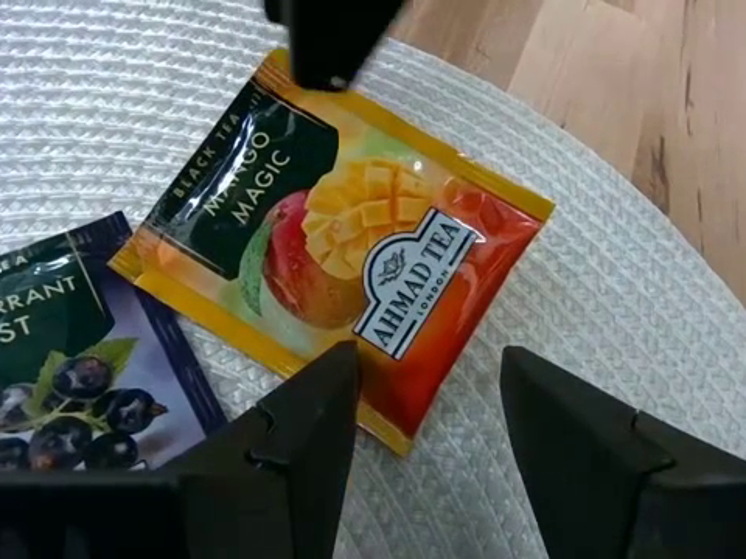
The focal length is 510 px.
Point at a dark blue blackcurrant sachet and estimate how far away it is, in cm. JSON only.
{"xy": [0, 373], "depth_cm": 8.8}
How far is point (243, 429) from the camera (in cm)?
6.7
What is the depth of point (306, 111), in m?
0.112
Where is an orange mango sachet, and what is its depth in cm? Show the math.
Position in the image: (359, 264)
Edge pixels: (197, 149), (474, 328)
Size in the image = sqrt((474 - 197)**2 + (328 - 149)**2) = 330 px
Actual size ~ 7.2 cm
Distance = focal length * actual size / size in the image = 510 * 7.2 / 330 = 11.1 cm
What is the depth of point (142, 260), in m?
0.102
